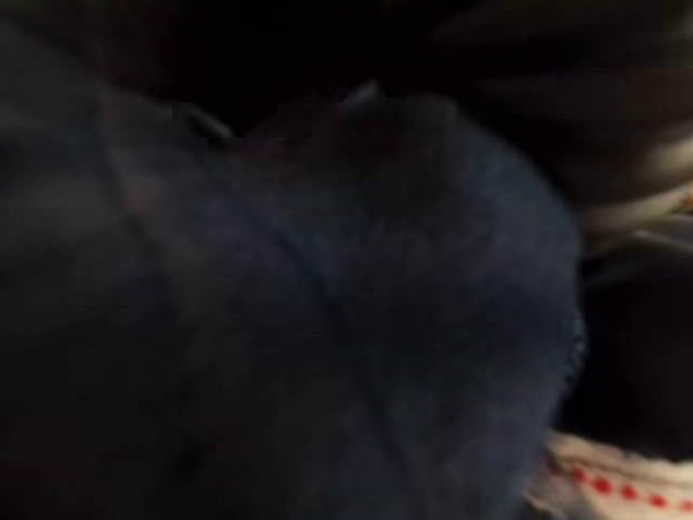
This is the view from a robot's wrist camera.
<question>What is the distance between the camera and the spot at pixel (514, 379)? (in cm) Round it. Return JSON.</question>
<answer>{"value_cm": 6}</answer>
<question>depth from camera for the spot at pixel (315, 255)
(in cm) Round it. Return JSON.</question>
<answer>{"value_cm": 6}</answer>
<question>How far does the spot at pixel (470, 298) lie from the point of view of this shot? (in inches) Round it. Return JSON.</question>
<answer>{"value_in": 3}</answer>
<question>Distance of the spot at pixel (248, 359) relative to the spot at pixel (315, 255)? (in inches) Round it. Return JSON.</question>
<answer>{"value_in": 1}</answer>
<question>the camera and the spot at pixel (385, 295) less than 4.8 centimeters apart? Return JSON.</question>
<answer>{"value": false}</answer>
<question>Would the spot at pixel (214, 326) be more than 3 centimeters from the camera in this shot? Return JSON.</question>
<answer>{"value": true}</answer>
